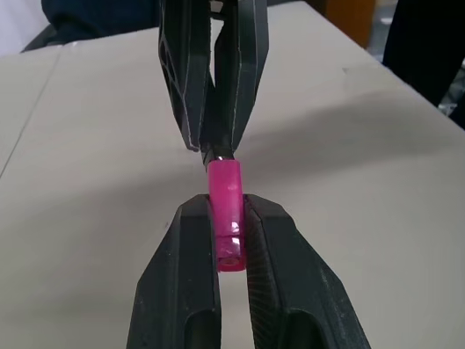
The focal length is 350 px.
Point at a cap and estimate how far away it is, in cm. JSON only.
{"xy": [225, 214], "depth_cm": 9.1}
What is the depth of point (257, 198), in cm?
9.4
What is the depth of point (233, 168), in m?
0.096
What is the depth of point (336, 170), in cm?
25.6
